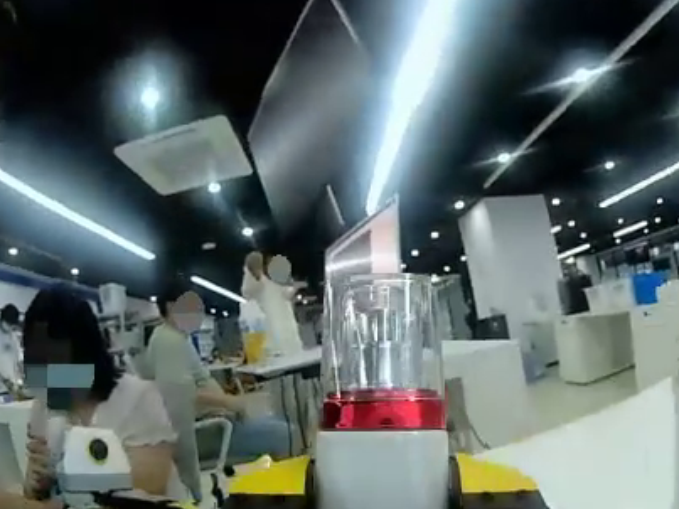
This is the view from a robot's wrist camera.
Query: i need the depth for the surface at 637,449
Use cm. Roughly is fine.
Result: 25 centimetres
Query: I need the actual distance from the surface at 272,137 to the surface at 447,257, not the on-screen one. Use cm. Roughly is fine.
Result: 497 centimetres
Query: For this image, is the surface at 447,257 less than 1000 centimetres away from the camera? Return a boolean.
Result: True
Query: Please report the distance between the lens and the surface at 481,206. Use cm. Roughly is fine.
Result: 463 centimetres
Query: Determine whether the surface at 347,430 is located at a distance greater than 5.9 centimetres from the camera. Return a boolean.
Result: True
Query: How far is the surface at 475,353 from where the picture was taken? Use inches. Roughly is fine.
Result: 71 inches
